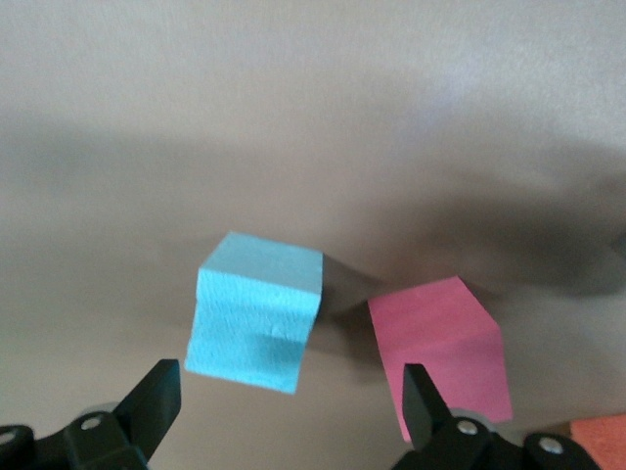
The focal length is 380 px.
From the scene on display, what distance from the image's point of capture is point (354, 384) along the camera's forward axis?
26.5 centimetres

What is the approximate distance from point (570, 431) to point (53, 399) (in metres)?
0.378

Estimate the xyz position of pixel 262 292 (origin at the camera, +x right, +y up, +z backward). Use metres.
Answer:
(-0.025, -0.025, -0.178)

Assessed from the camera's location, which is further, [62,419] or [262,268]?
[62,419]

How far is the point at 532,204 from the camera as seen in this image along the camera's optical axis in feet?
0.726

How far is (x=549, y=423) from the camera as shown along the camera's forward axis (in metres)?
0.271

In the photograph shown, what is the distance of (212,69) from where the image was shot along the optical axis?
0.664 feet

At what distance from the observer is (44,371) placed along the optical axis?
268 millimetres

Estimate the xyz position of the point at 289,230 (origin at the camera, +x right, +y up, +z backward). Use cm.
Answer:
(-1.6, 0.5, -23.0)

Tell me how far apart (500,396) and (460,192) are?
0.112m

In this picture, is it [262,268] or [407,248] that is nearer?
[262,268]

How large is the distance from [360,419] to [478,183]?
0.601 ft

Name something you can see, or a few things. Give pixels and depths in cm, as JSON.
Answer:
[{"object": "light blue block", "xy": [255, 324], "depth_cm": 18.3}]

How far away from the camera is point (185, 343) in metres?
0.257

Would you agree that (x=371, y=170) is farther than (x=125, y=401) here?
Yes

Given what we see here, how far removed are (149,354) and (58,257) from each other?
8.7cm

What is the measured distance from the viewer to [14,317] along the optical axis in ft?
0.835

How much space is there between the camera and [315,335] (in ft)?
0.830
